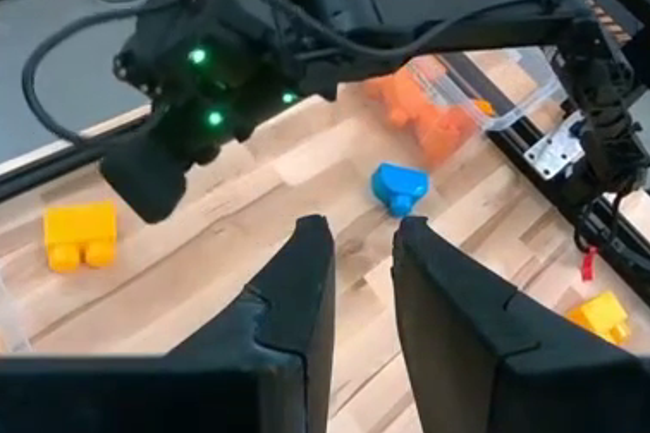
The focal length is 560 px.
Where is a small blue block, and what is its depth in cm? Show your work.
Location: (399, 182)
Edges: (379, 169), (417, 201)
Size in the image = sqrt((417 - 379)^2 + (201 - 169)^2) = 50 px
True size ≈ 6.1 cm
Distance from the camera = focal length * true size / size in the image = 560 * 6.1 / 50 = 68.3 cm
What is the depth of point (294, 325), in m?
0.07
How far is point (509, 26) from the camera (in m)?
0.41
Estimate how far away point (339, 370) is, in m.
0.57
